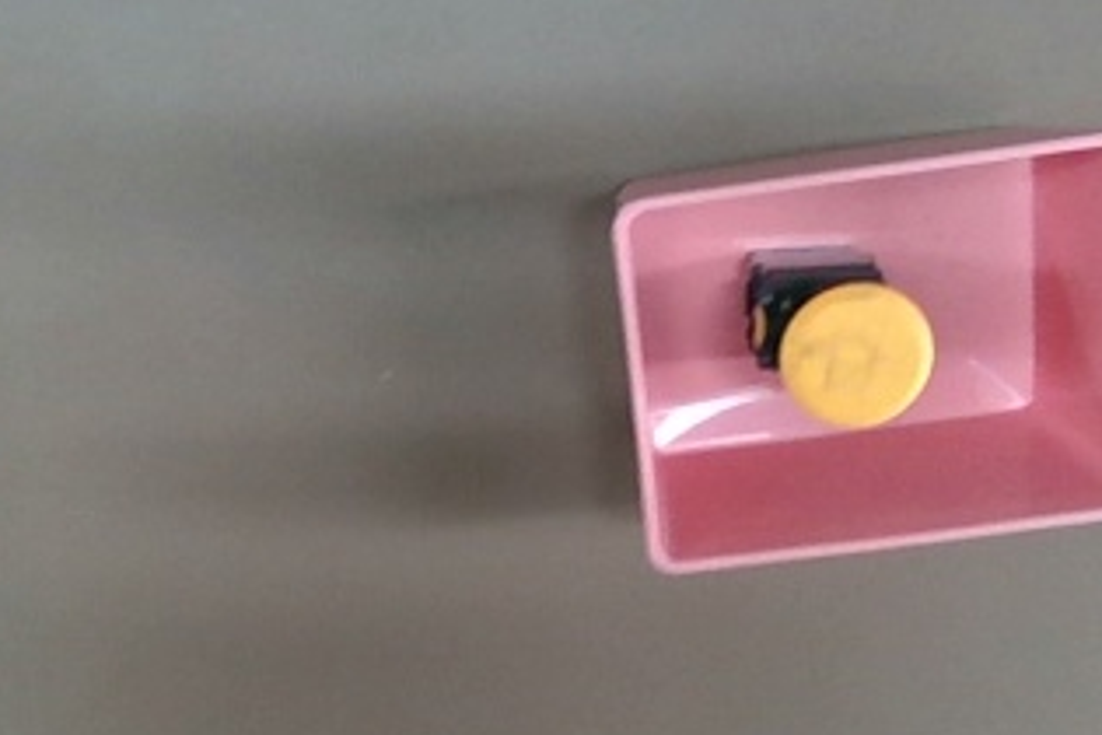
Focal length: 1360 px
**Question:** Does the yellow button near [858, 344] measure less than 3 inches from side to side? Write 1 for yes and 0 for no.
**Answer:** 1

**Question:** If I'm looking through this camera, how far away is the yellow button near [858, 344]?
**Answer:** 13.8 inches from the camera.

